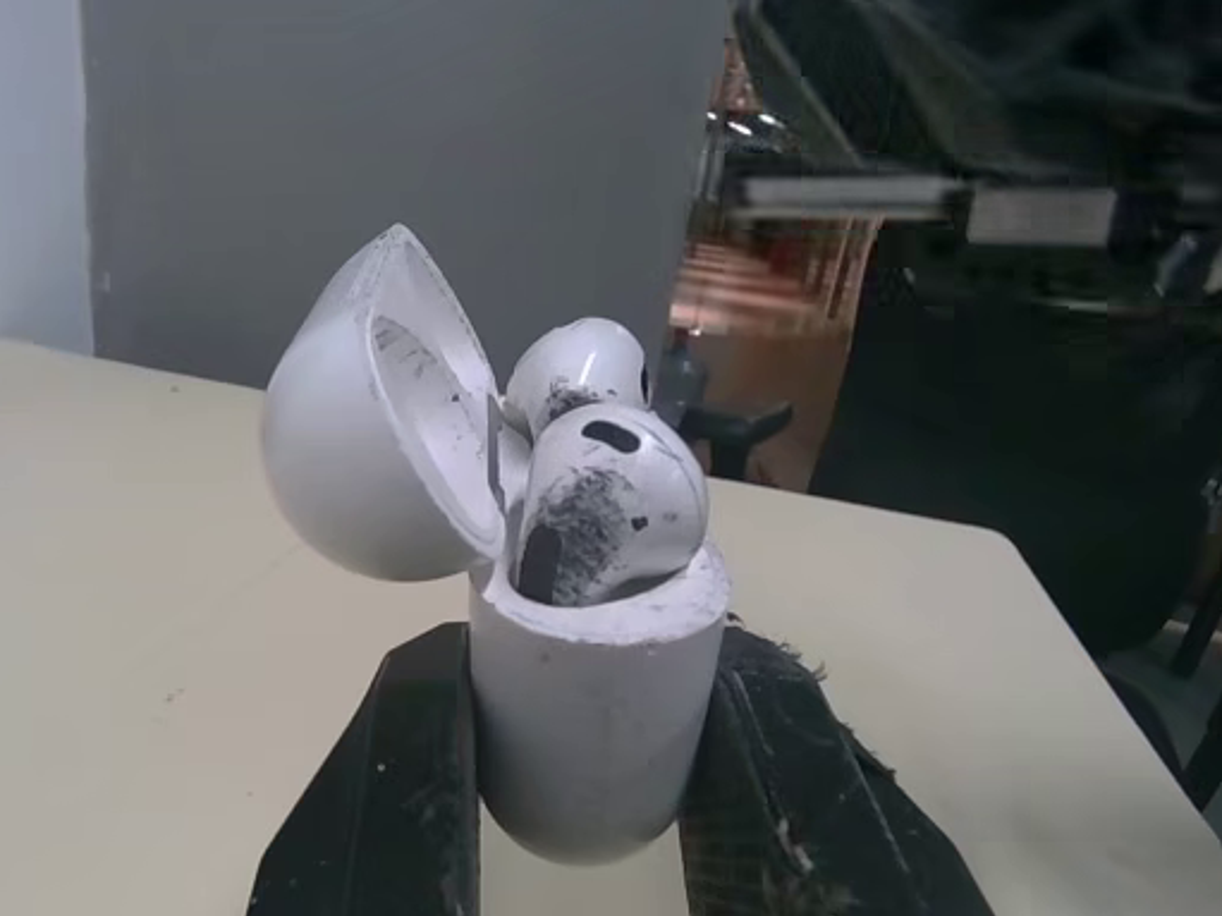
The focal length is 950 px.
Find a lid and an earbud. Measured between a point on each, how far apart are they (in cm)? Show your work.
Lid: at (381, 424), depth ≈ 6.3 cm
Earbud: at (615, 520), depth ≈ 6.8 cm
Offset in the image plane ≈ 1.7 cm
Depth offset = 6.8 - 6.3 = 0.5 cm
Distance = sqrt(offset in the image plane^2 + depth offset^2) = sqrt(1.7^2 + 0.5^2) = 1.8 cm
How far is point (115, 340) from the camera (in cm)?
81.5
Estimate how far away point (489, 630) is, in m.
0.072
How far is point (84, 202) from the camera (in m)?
0.782
